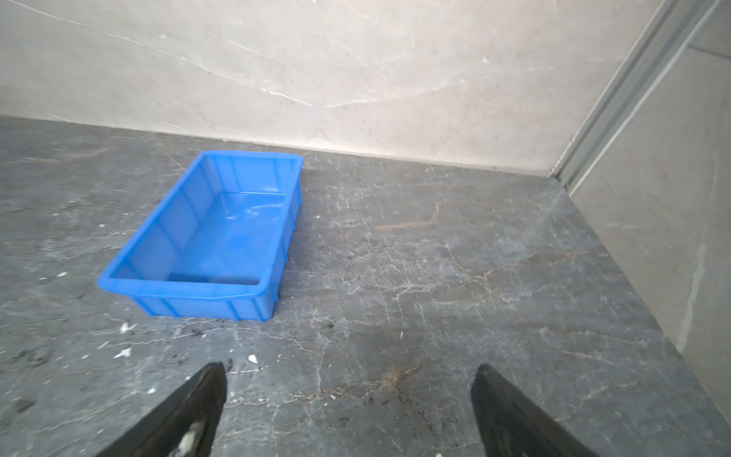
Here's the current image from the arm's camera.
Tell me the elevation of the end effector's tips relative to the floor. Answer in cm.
About 13.4 cm.
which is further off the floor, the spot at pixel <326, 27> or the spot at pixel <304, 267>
The spot at pixel <326, 27>.
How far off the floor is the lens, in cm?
About 23.7 cm.
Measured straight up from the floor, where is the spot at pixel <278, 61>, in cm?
About 11.7 cm.
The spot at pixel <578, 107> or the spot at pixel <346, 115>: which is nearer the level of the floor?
The spot at pixel <346, 115>.
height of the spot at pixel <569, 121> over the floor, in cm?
About 7.4 cm.
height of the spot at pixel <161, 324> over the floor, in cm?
About 0.0 cm.
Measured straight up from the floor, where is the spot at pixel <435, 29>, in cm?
About 17.1 cm.
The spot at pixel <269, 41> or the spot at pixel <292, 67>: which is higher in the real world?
The spot at pixel <269, 41>.
